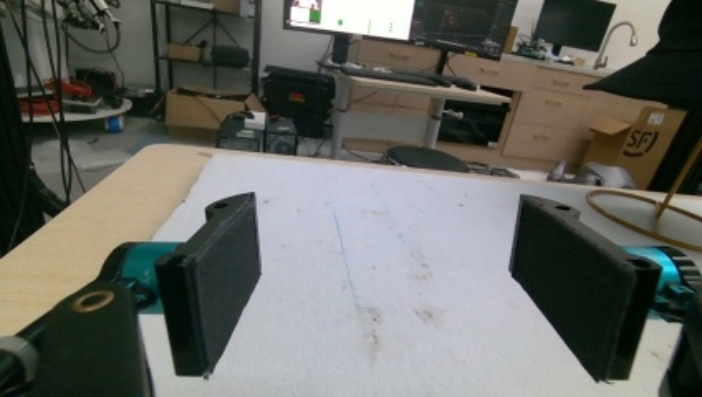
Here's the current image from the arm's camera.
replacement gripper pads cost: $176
Input: How long would a straight line from point <330, 197> to the point at <653, 57> be? Round it.
Output: Around 0.37 meters.
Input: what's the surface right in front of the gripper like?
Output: a white sheet with dirty smudges
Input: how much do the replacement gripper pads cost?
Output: the replacement gripper pads cost $176.
Input: Farther one, point <586, 290> or point <330, 108>?
Output: Point <330, 108>.
Input: I'm trying to figure out if point <17, 62> or the point at <653, 57> is closer to the camera. Which?
Output: The point at <653, 57>.
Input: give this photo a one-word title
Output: workshop
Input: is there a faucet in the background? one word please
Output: yes
